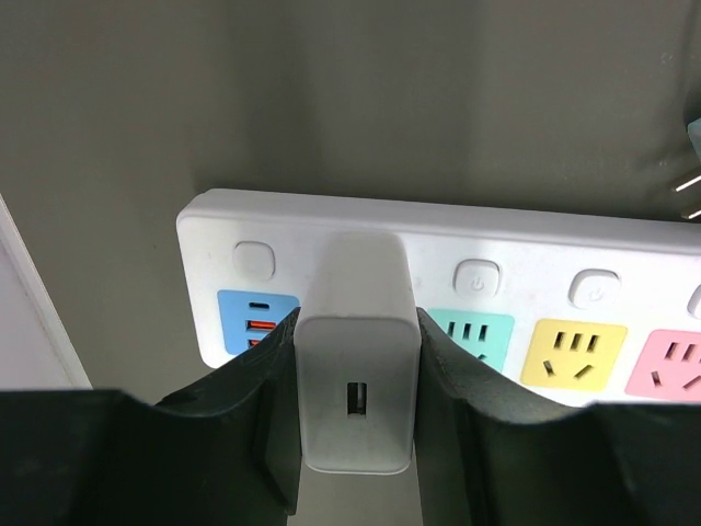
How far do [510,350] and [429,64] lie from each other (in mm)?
113

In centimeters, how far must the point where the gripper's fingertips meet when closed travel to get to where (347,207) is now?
4.2

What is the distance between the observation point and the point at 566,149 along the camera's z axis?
159 mm

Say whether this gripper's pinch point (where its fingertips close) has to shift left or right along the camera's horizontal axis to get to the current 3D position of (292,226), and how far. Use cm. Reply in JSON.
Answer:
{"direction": "left", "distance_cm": 2.4}

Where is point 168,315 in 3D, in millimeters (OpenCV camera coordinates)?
(-98, 27, 223)

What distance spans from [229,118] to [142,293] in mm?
105

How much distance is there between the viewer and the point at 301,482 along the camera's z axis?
0.924ft

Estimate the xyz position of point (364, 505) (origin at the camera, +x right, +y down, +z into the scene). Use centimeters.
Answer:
(0.5, 16.3, 28.6)

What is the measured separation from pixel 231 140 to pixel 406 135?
0.232 feet

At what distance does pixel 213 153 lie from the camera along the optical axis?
0.580 feet

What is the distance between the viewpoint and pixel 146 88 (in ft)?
0.548

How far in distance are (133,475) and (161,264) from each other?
183 millimetres

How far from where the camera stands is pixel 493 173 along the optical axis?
16.6 centimetres

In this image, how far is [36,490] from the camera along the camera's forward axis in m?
0.030

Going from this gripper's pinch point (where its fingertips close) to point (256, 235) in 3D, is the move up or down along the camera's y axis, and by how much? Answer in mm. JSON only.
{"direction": "up", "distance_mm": 30}

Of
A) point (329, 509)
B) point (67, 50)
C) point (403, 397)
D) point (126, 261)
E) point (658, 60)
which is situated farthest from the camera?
point (329, 509)

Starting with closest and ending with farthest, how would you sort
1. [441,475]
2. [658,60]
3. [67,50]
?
[441,475]
[658,60]
[67,50]

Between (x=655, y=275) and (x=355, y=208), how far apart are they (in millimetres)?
108

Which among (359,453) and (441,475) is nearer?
(441,475)

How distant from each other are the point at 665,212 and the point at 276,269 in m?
0.153

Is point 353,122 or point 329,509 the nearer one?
point 353,122

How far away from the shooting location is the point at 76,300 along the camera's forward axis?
226mm

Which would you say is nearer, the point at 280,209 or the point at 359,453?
the point at 359,453

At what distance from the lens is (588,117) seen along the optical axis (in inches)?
6.01

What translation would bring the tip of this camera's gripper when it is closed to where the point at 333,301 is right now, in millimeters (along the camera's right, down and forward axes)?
(-7, -9, -37)

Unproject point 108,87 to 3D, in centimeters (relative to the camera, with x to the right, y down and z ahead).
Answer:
(-9.8, -7.0, 16.9)

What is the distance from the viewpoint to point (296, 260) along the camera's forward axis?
0.160 meters
